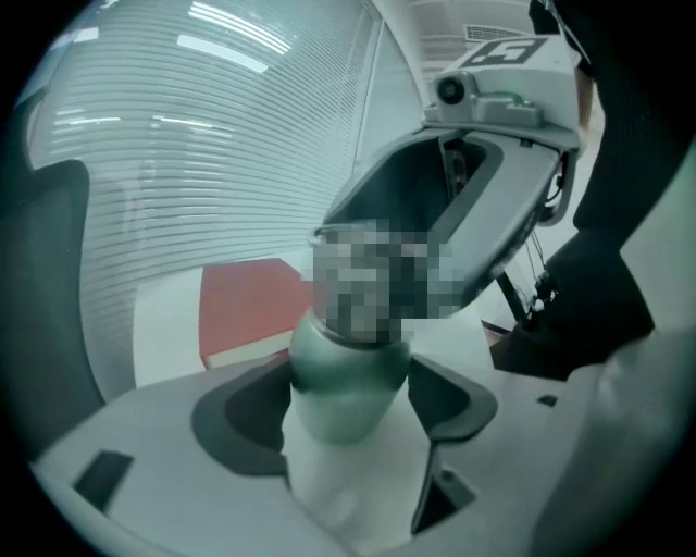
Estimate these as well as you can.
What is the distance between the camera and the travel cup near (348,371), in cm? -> 6.5 centimetres
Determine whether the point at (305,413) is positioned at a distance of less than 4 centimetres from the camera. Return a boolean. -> false
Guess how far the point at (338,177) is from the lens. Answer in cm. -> 64.8 centimetres
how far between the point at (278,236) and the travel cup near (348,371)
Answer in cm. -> 54.1 centimetres
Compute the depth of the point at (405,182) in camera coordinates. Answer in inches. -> 3.8 inches
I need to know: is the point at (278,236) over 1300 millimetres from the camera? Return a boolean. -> false
